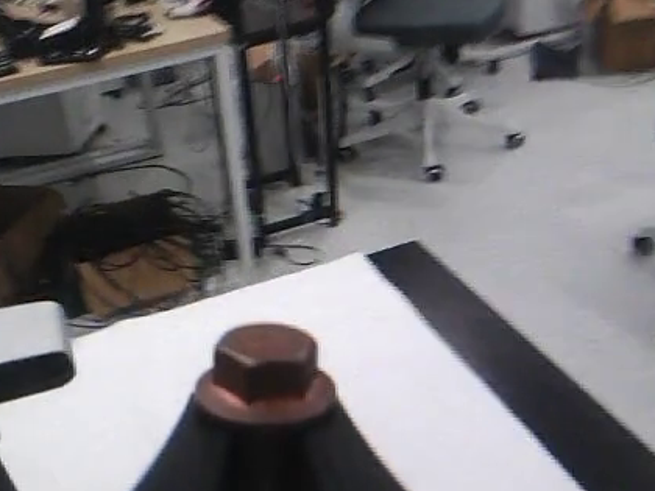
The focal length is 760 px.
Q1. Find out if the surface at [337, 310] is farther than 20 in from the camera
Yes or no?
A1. yes

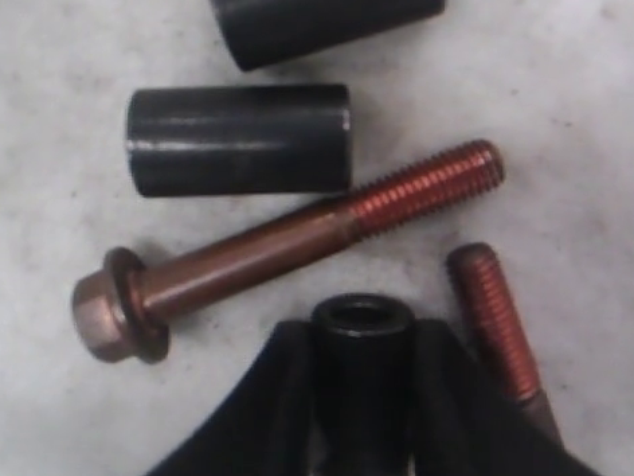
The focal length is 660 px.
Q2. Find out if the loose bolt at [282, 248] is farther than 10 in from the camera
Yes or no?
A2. no

